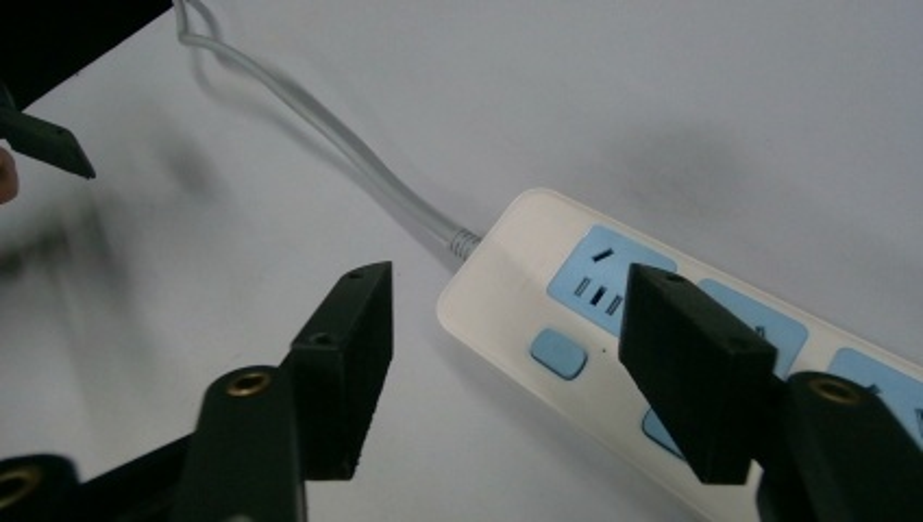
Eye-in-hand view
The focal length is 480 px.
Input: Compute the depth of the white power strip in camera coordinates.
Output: The camera is 17 centimeters from the white power strip.
